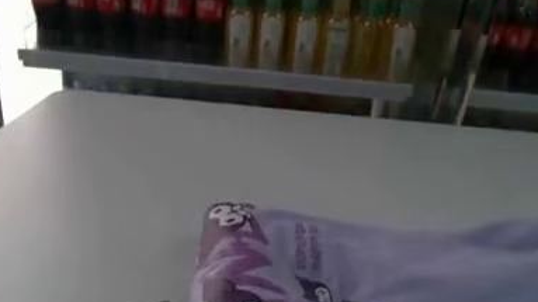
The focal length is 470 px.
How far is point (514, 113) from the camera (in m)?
1.32
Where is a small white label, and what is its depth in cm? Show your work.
Position in the image: (306, 28)
Edge pixels: (300, 72), (307, 20)
Span in pixels = √((307 - 300)² + (72 - 20)²) = 52 px
Real span ≈ 11.2 cm
Depth = focal length · real span / span in pixels = 470 · 11.2 / 52 = 101.2 cm
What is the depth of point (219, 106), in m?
0.54
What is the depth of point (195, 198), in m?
0.35
